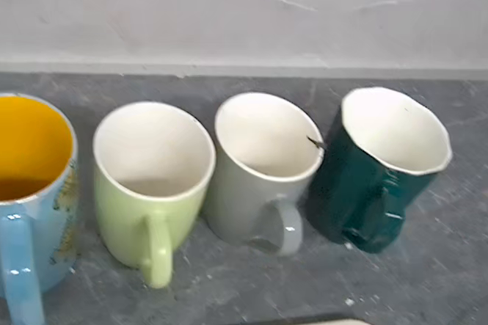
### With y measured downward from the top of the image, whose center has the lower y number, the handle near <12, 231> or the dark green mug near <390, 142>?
The dark green mug

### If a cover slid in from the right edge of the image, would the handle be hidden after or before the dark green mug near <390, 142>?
After

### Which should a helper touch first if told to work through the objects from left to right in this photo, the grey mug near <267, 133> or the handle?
The handle

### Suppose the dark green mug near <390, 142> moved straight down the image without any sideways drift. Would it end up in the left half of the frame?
No

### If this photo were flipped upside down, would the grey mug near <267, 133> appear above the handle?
No

